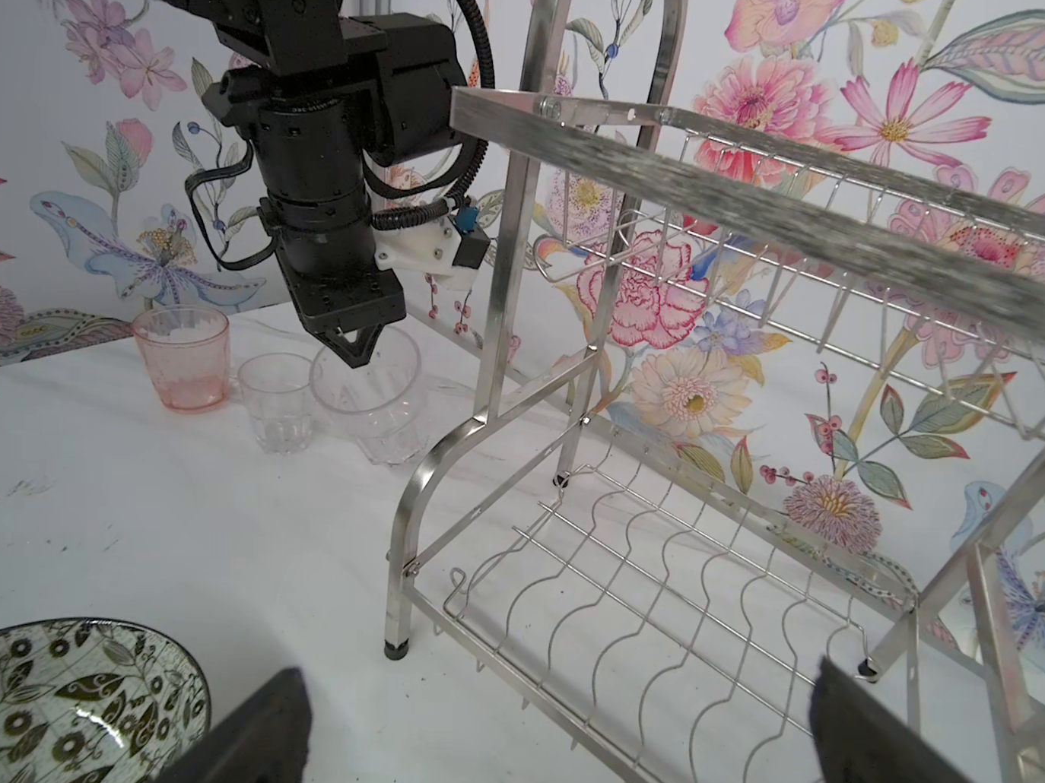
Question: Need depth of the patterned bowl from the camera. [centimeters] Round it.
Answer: 23 cm.

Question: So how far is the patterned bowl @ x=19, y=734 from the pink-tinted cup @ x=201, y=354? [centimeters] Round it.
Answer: 31 cm.

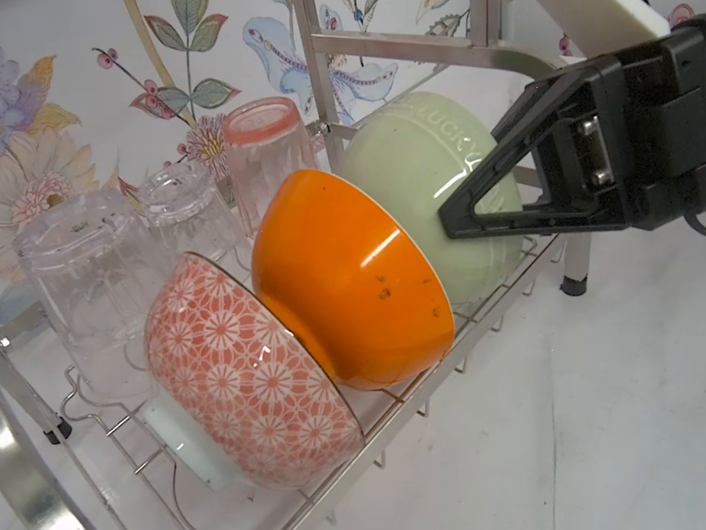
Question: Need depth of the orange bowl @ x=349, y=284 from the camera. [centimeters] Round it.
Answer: 22 cm.

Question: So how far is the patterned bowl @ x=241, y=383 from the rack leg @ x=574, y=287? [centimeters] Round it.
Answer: 27 cm.

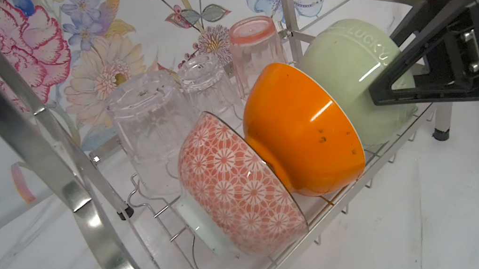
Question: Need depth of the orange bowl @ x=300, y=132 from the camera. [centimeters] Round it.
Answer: 22 cm.

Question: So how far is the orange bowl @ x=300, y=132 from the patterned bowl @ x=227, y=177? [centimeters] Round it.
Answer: 6 cm.

